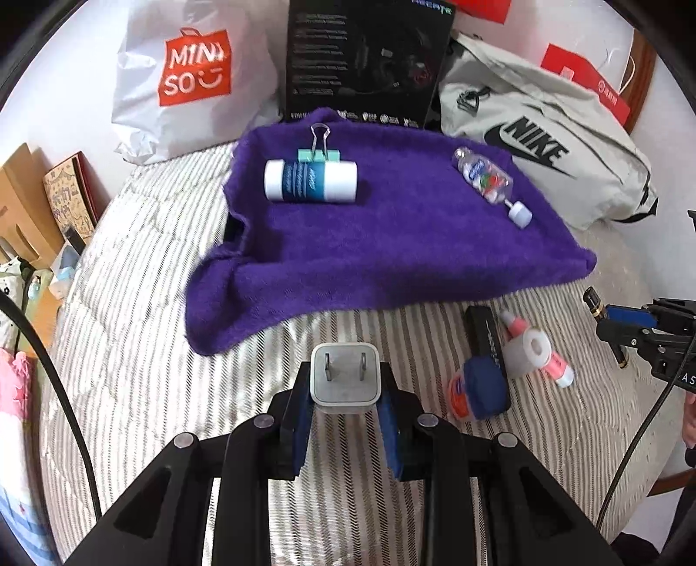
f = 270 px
Input: How much extra depth does the teal binder clip at (317, 152) have over the blue-lidded jar at (480, 387)? In cm, please. Answer in JSON.
Output: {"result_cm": 11.2}
Input: how far away is the tape roll at (530, 350) from the camera in this shot
In cm, please. Answer in JSON.
Output: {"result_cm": 14.2}
Input: Going by depth from the camera, is the white plug adapter at (345, 376) the nearer one relative to the black case at (485, 343)? Answer in JSON.
Output: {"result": true}
Input: From where this photo was taken, how far away is the surface at (352, 397)? In cm, please. Answer in JSON.
Output: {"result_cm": 9.2}
Input: State how much farther from the camera the grey Nike bag at (543, 144) is than the white-and-blue bottle at (311, 180). In cm, please. Answer in JSON.
Output: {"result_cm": 4.1}
Input: Camera distance of the surface at (384, 173)? In cm, please. Answer in JSON.
Output: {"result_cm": 25.9}
Input: Depth reading at the surface at (145, 153)? In cm, please. Answer in JSON.
Output: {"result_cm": 23.9}
Input: what depth is the surface at (426, 294) at
In cm, please. Answer in JSON.
Output: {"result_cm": 17.5}
